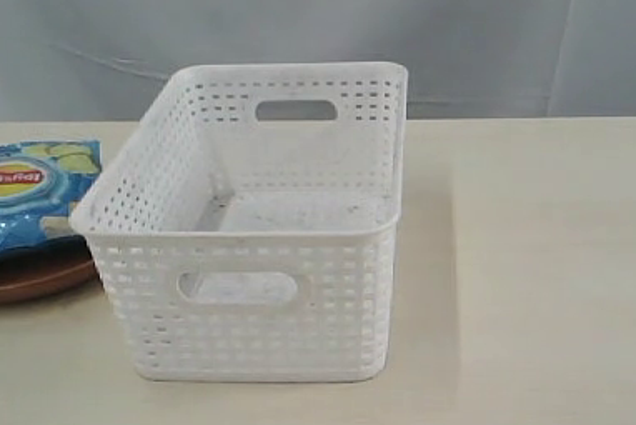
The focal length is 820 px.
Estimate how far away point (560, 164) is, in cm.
59.2
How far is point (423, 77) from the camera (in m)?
0.964
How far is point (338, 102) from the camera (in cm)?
53.3
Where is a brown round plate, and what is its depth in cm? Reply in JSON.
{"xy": [44, 272], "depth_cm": 48.1}
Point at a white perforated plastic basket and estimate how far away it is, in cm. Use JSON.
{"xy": [258, 255], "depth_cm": 34.6}
